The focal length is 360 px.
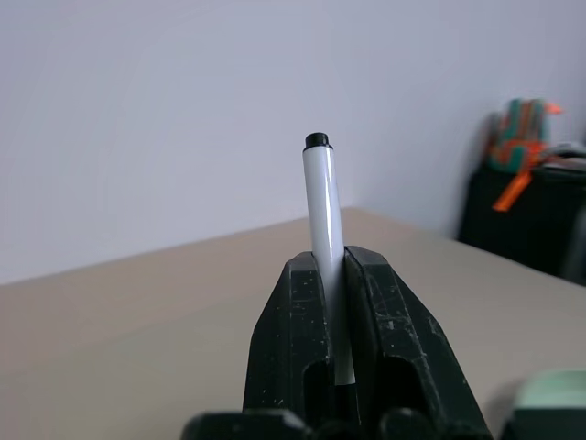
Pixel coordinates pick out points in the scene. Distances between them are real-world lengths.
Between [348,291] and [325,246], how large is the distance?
1.4 centimetres

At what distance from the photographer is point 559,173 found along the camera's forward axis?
0.933 meters

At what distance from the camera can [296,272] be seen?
0.081 m

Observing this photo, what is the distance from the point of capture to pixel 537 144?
0.997 metres

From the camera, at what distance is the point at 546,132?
1.000m

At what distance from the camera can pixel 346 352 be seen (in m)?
0.082

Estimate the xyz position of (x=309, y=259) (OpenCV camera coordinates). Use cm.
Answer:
(0.4, 0.9, 8.9)

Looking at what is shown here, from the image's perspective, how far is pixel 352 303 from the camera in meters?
0.080

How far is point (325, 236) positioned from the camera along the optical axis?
0.094 meters

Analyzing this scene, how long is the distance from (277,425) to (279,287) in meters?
0.032

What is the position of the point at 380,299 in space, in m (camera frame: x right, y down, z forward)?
(0.017, 0.015, 0.070)

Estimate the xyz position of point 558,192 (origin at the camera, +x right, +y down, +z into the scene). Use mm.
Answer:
(705, -77, 949)

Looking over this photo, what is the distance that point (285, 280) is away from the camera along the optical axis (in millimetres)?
79

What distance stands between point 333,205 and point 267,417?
5.8cm

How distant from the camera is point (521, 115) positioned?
1.004 m
